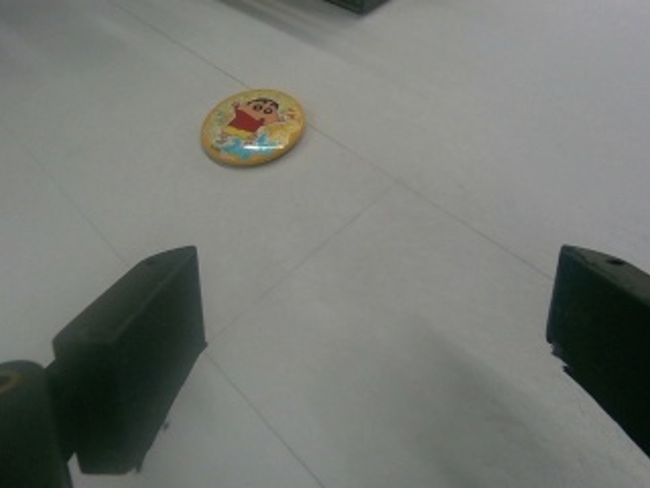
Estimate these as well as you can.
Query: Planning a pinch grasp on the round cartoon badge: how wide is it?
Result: 1.7 in
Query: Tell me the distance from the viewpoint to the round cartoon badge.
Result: 7.1 in
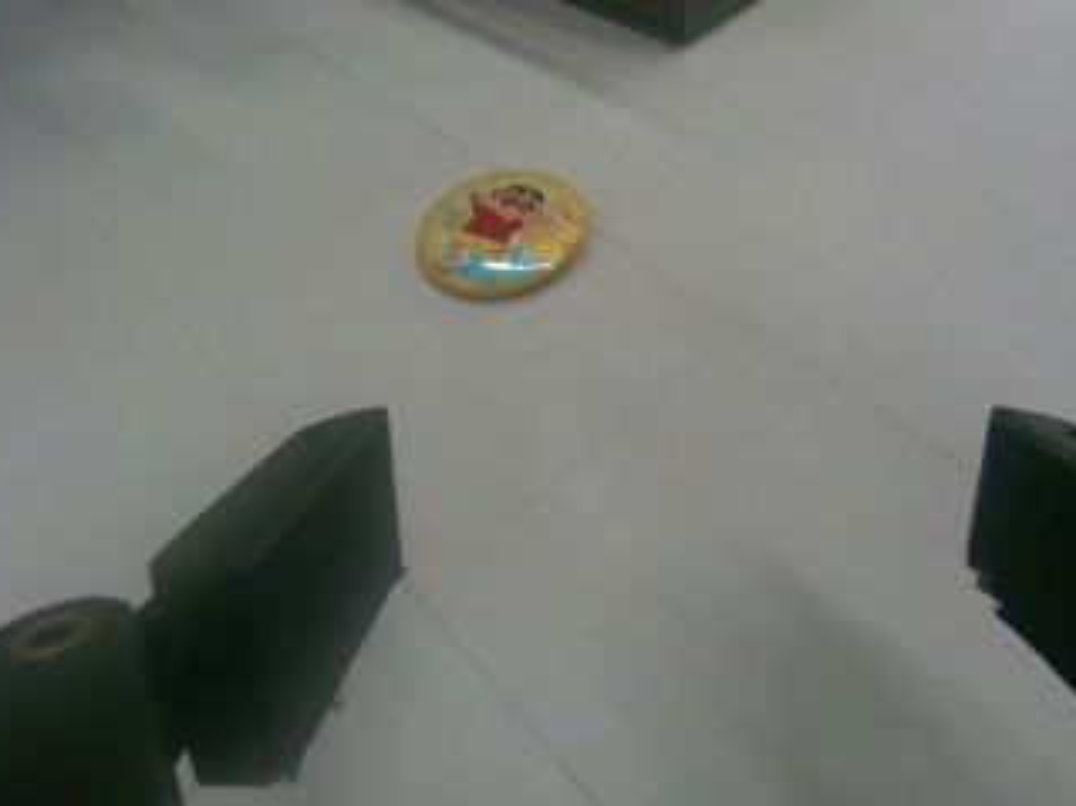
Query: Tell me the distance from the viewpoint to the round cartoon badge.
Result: 7.2 in
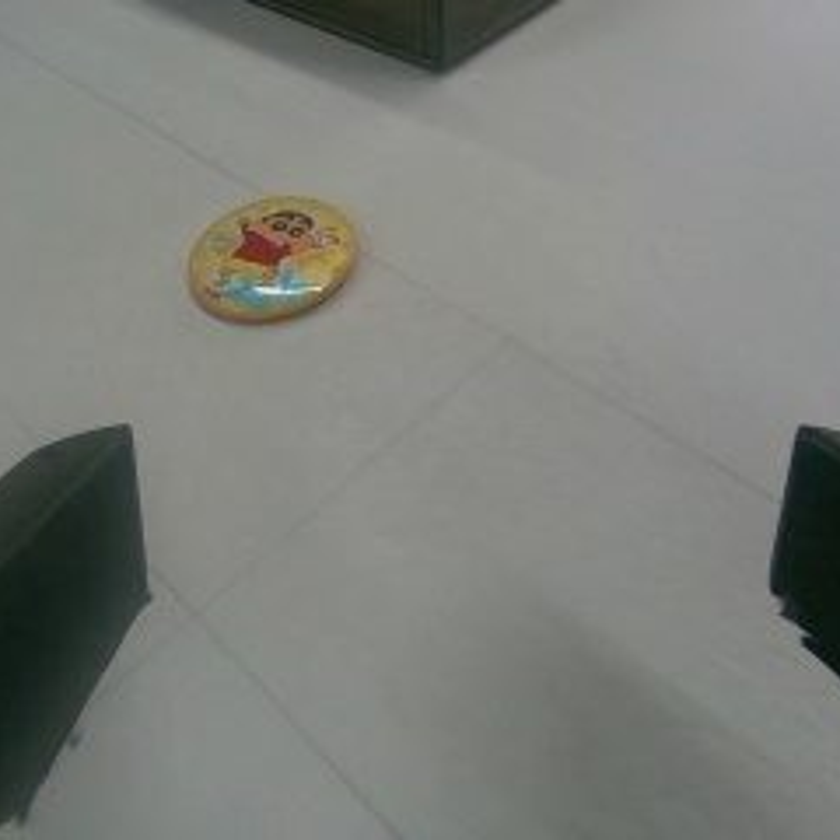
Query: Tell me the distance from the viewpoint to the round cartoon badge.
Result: 7.6 in
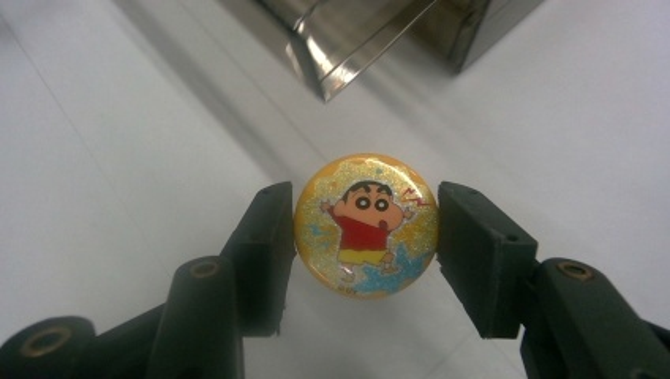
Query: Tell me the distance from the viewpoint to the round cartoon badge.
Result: 3.5 in
